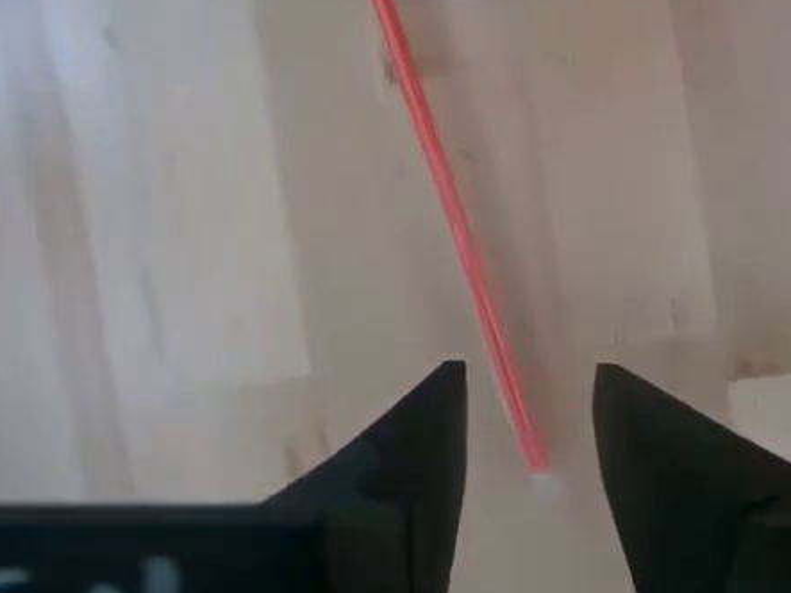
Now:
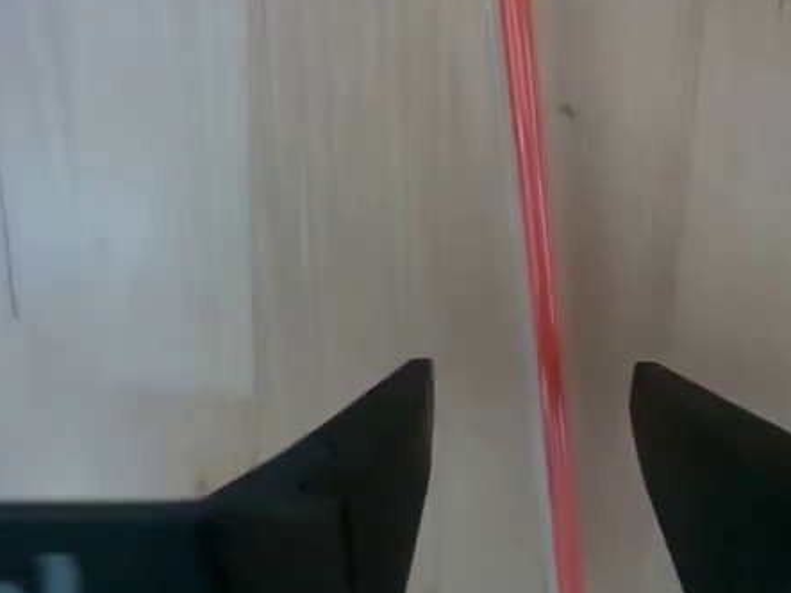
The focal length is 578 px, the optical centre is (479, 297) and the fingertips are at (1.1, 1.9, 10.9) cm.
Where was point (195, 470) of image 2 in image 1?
[280, 439]
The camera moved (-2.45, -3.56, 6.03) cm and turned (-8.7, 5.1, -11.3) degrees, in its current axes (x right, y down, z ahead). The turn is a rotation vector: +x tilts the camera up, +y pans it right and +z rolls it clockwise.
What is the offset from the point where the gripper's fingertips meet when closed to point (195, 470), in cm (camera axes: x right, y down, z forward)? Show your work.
Same point in image 1: (280, 439)
Lens distortion: small
Corrected for the turn = (280, 439) rotated by (8.7, -5.1, 11.3) degrees = (209, 306)
Disparity in y = 306 − 470 = -164 px
Pixels from centre = 306 − 297 = 9 px
Depth = (focal length × move down − pixels from centre × move ahead) ÷ disparity = (578 × (-3.56) − 9 × 6.03) ÷ (-164) = (-2057.68 − 54.27) ÷ (-164) = -2111.95 ÷ (-164) = 12.9 cm
Right of the camera = (x − centre x) × depth ÷ focal length = (195 − 479) × 12.9 ÷ 578 = -6.3 cm
Down from the camera = (y − centre y) × depth ÷ focal length = (470 − 297) × 12.9 ÷ 578 = 3.9 cm
From the fingertips = (right, down, depth) − fingertips = (-6.3, 3.9, 12.9) − (1.1, 1.9, 10.9) = (-7.4, 2.0, 2.0) cm
If I closed now, would that point be between the fingertips? no
